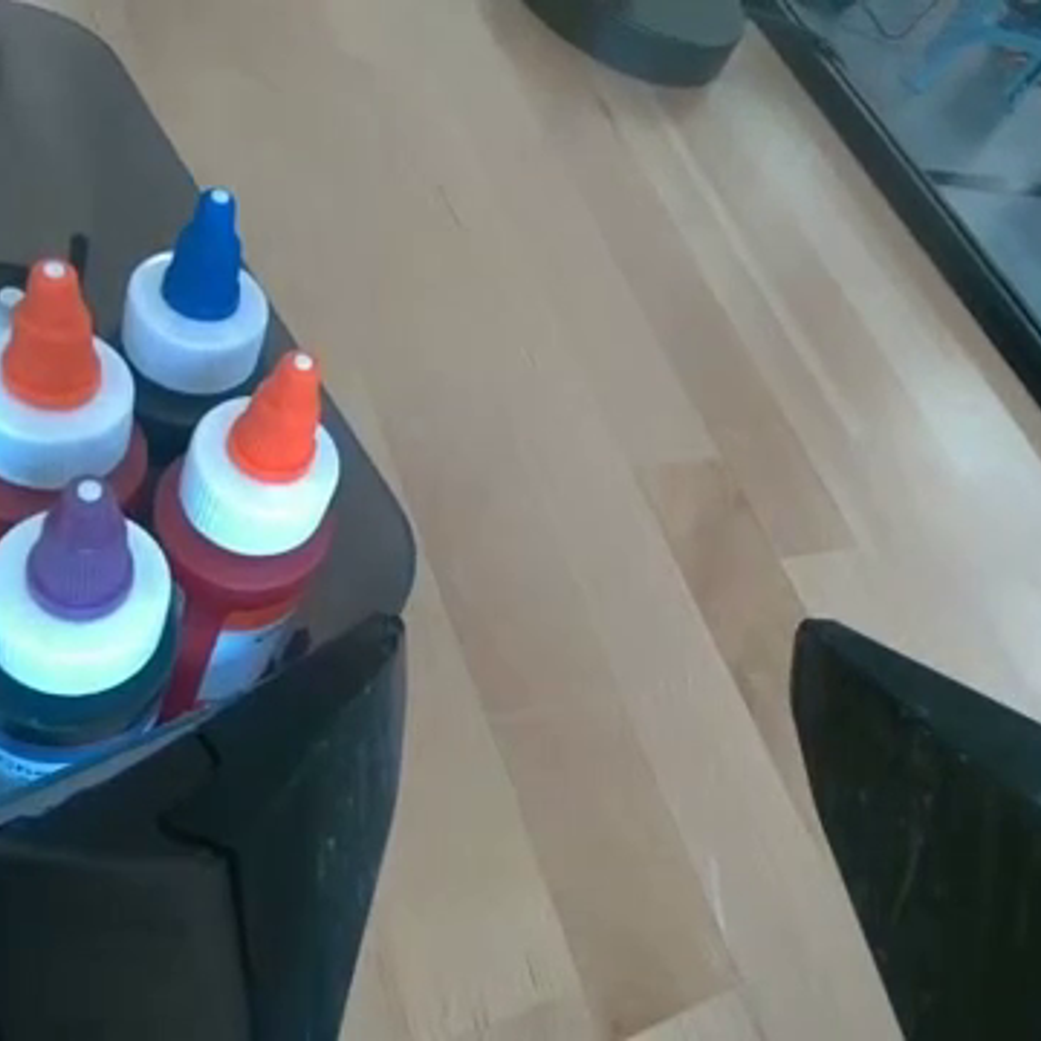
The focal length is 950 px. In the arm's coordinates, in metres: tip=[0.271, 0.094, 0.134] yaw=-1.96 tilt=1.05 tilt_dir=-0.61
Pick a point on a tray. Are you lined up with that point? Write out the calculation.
Tray: pixel (27, 169)
Where the gripper would land if lowered vertically: (338, 967)
Gap right in the image ≈ -0.121 m
Gap up in the image ≈ 0.190 m
Image right, in the arm's axes = (cos(yaw), sin(yaw)) = (cos(-1.96), sin(-1.96)) = (-0.379, -0.925)
Image up, in the arm's axes = (-sin(yaw), cos(yaw)) = (0.925, -0.379)
Move = gap right × image right + gap up × image up = -0.121 × (-0.379, -0.925) + 0.190 × (0.925, -0.379) = (0.222, 0.040) m
New position = tip + move = (0.271, 0.094) + (0.222, 0.040) = (0.493, 0.134) m
Length of the move = √(0.222² + 0.040²) = 0.226 m
Lined up (within 0.02 m)? 0.226 ≥ 0.02, so no
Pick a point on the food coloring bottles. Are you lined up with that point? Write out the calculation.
Food coloring bottles: pixel (27, 461)
Where the gripper would land if lowered vertically: (338, 967)
Gap right in the image ≈ -0.077 m
Gap up in the image ≈ 0.048 m
Image right, in the arm's axes = (cos(yaw), sin(yaw)) = (cos(-1.96), sin(-1.96)) = (-0.379, -0.925)
Image up, in the arm's axes = (-sin(yaw), cos(yaw)) = (0.925, -0.379)
Move = gap right × image right + gap up × image up = -0.077 × (-0.379, -0.925) + 0.048 × (0.925, -0.379) = (0.074, 0.053) m
New position = tip + move = (0.271, 0.094) + (0.074, 0.053) = (0.345, 0.147) m
Length of the move = √(0.074² + 0.053²) = 0.091 m
Lined up (within 0.02 m)? 0.091 ≥ 0.02, so no
